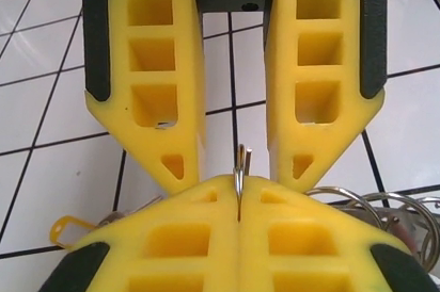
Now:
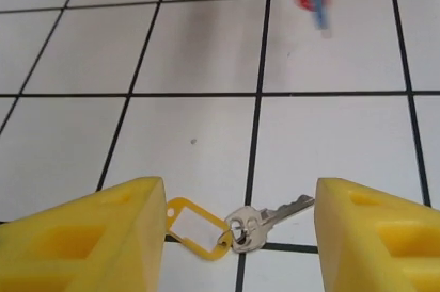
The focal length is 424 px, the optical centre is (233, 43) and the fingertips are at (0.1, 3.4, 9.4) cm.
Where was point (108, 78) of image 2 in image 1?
[16, 137]
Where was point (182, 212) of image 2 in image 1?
[65, 226]
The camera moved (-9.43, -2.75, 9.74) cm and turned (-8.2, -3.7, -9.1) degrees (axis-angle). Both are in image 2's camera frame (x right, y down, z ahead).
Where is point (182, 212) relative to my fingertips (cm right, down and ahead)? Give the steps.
Same point in image 1: (65, 226)
Lens distortion: small
With the camera's turn undone = (65, 226) rotated by (8.2, 3.7, 9.1) degrees = (82, 130)
Shift in x = 82 - 182 = -100 px
Pixels from centre = 82 - 233 = -151 px
Depth = (focal length * move right - pixels from centre * move ahead) / shift = (424 * (-9.43) - (-151) * 9.74) / (-100) = (-3998.32 - (-1470.74)) / (-100) = -2527.58 / (-100) = 25.3 cm
Right of the camera = (x - centre x) * depth / focal length = (182 - 233) * 25.3 / 424 = -3.0 cm
Down from the camera = (y - centre y) * depth / focal length = (212 - 43) * 25.3 / 424 = 10.1 cm
Offset = (right, down, depth) - fingertips = (-3.0, 10.1, 25.3) - (0.1, 3.4, 9.4) = (-3.1, 6.7, 15.9) cm
Between the fingers? no
